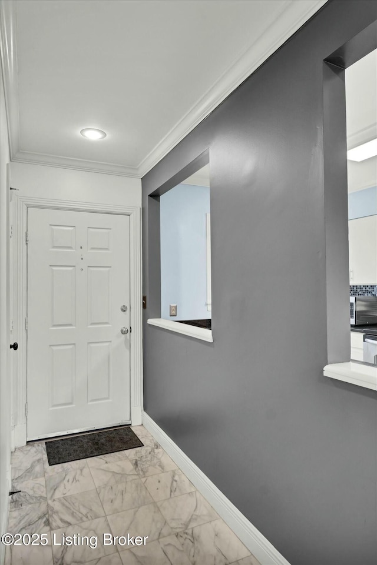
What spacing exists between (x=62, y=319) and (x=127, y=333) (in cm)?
58

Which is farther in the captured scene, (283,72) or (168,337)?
(168,337)

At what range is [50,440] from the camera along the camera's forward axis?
302 cm

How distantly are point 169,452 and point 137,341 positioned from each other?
1.03m

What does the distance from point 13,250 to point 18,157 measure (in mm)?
751

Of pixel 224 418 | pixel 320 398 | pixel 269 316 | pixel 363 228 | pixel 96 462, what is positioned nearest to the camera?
pixel 320 398

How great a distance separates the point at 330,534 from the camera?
1.31 metres

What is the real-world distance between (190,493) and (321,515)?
1096mm

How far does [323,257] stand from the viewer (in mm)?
1359

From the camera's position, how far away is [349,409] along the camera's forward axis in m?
1.25

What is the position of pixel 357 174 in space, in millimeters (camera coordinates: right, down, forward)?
(1787, -1143, 3902)

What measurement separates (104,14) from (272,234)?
45.2 inches

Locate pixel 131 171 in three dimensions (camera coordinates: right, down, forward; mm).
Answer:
(-523, -1014, 3369)

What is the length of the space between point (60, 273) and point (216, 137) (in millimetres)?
1751

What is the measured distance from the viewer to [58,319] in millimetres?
3109

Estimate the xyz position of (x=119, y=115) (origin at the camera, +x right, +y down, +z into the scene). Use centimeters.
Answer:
(-45, -109, 240)

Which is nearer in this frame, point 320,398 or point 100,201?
point 320,398

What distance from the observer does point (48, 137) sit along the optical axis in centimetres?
271

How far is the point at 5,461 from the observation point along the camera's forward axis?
1977 mm

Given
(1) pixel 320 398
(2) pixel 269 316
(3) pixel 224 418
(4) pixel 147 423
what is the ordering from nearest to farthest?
(1) pixel 320 398
(2) pixel 269 316
(3) pixel 224 418
(4) pixel 147 423

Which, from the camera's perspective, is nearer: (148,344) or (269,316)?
(269,316)

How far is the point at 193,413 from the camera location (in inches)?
94.0

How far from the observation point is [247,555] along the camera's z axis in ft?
5.69
